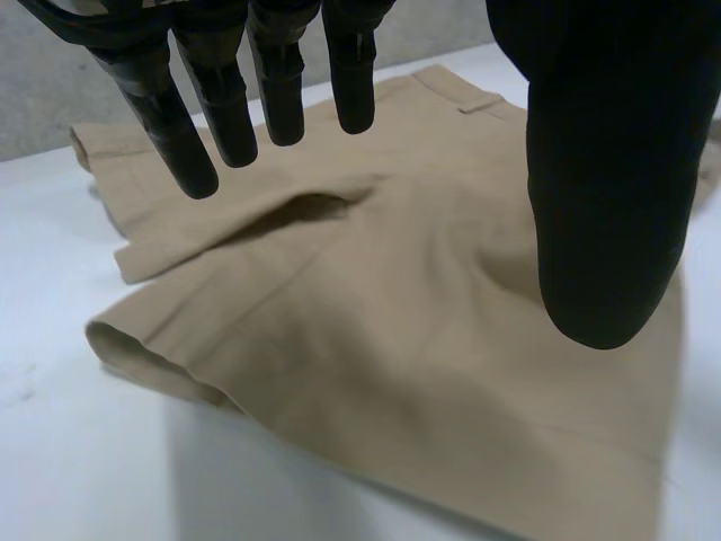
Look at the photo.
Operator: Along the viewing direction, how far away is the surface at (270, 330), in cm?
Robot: 23.6
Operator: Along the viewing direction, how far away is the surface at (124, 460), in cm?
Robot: 18.7
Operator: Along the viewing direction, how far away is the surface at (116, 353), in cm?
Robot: 23.3
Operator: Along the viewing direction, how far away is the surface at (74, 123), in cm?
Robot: 67.1
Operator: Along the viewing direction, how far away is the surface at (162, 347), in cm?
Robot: 22.4
